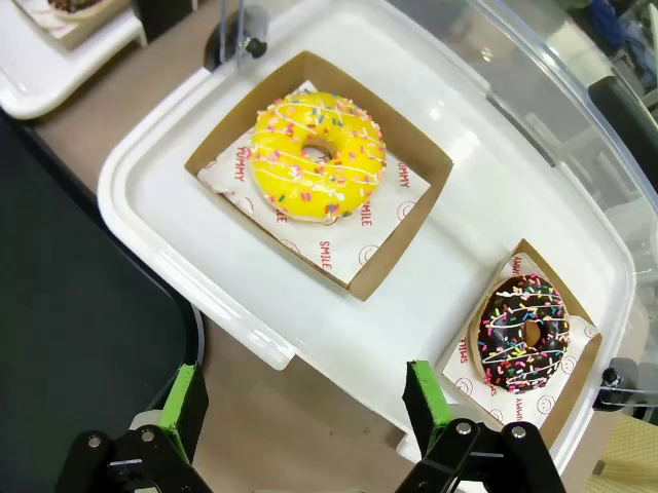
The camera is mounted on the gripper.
Estimate the camera's range to the spot at pixel (364, 217). (Unit: centimetres) Roughly is fine. Number only.
Answer: 25
Estimate the camera's range to the spot at pixel (466, 349). (Unit: centimetres) Roughly is fine. Number only.
Answer: 23
Estimate the camera's range to the spot at pixel (340, 21). (Unit: centimetres) Roughly is fine. Number only.
Answer: 28
Estimate the camera's range to the spot at pixel (298, 252). (Unit: centimetres) Roughly is fine. Number only.
Answer: 24
